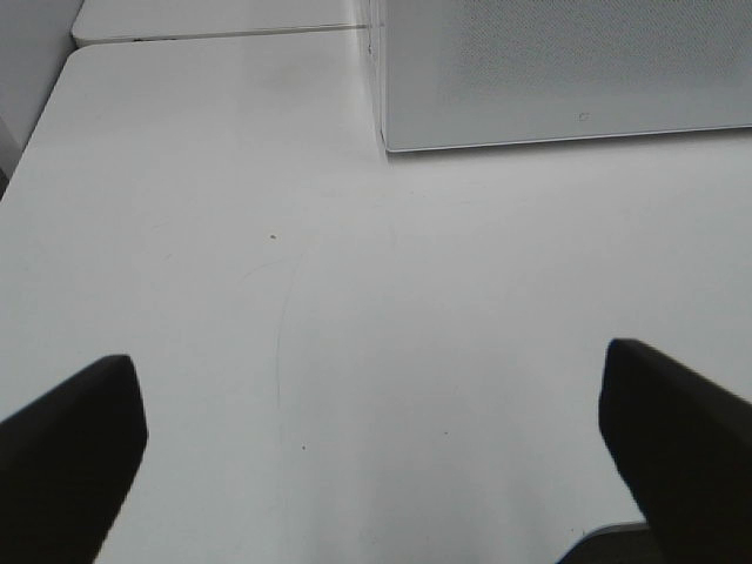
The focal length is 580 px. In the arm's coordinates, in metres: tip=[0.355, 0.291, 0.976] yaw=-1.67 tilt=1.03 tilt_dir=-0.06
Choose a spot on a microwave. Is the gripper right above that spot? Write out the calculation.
Microwave: pixel (468, 73)
Going straight down, the gripper lands: below the image
Error right in the image ≈ 0.069 m
Error up in the image ≈ 0.359 m
Image right, in the arm's axes = (cos(yaw), sin(yaw)) = (cos(-1.67), sin(-1.67)) = (-0.099, -0.995)
Image up, in the arm's axes = (-sin(yaw), cos(yaw)) = (0.995, -0.099)
Move = error right × image right + error up × image up = 0.069 × (-0.099, -0.995) + 0.359 × (0.995, -0.099) = (0.350, -0.104) m
Goal = tip + move = (0.355, 0.291) + (0.350, -0.104) = (0.705, 0.187) m
Distance to move = √(0.350² + (-0.104)²) = 0.365 m
Lined up (within 0.02 m)? 0.365 ≥ 0.02, so no
